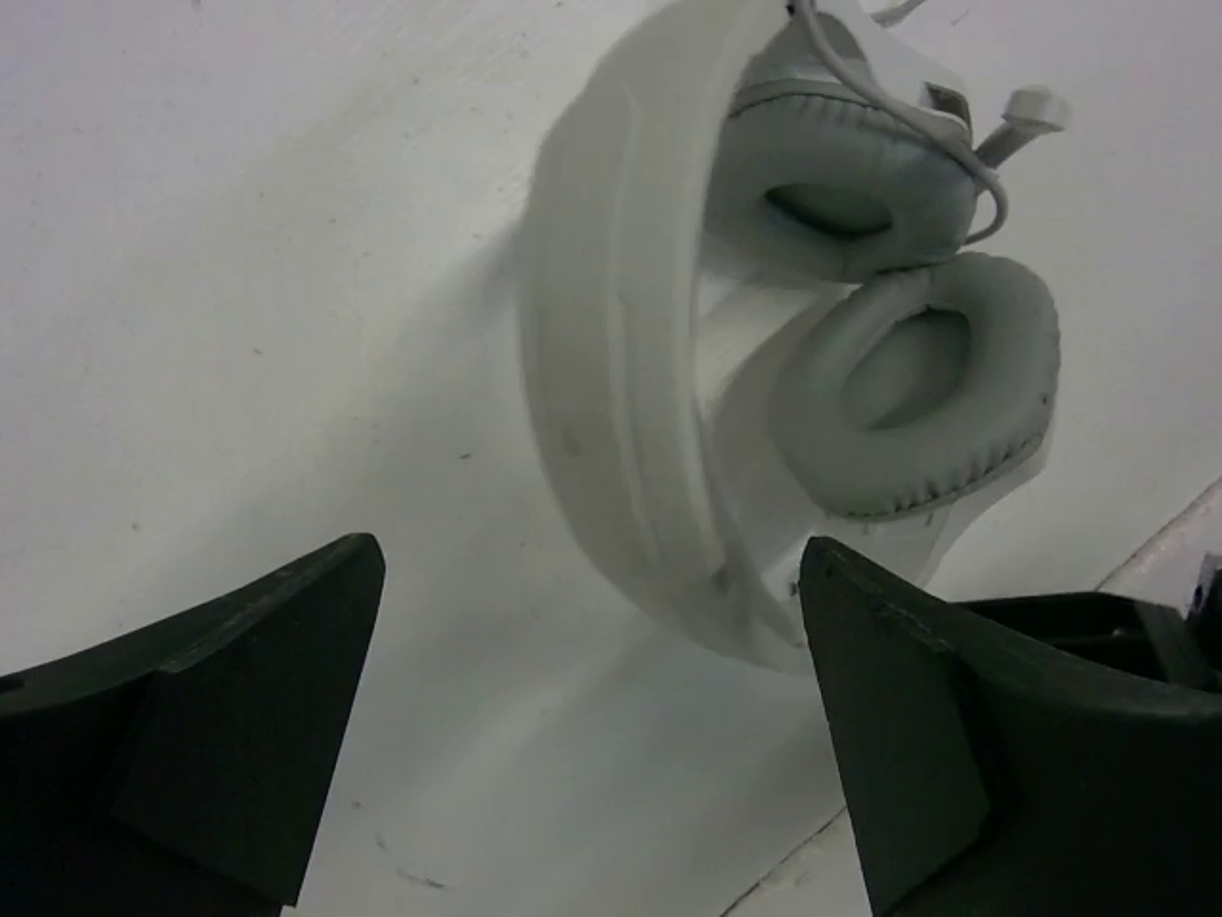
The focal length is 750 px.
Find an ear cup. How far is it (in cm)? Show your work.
Pixel: (919, 392)
Edge pixels: (770, 427), (1058, 352)
Size in pixels = sqrt((1058 - 770)**2 + (427 - 352)**2) = 298 px
Physical size ~ 9.6 cm
Distance from the camera = focal length * physical size / size in pixels = 750 * 9.6 / 298 = 24.2 cm
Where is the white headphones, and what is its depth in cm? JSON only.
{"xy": [778, 128], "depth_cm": 21.2}
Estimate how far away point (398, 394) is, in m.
0.309
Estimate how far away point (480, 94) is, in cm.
29.8
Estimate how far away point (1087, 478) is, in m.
0.373
